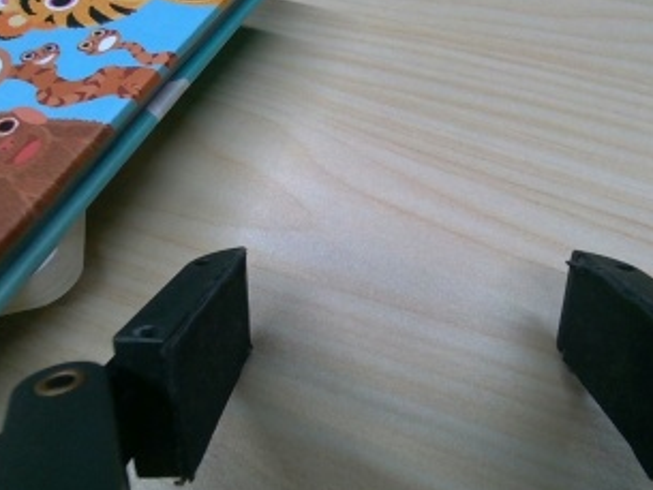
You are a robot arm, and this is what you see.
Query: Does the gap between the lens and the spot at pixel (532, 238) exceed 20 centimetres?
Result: no
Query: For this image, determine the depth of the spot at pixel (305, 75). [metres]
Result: 0.150 metres
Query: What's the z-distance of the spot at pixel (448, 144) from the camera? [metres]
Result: 0.132 metres
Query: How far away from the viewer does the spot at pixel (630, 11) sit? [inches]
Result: 6.2 inches
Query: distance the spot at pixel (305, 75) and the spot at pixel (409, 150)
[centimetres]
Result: 4.5 centimetres
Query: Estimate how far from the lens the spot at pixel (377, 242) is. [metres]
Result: 0.117 metres
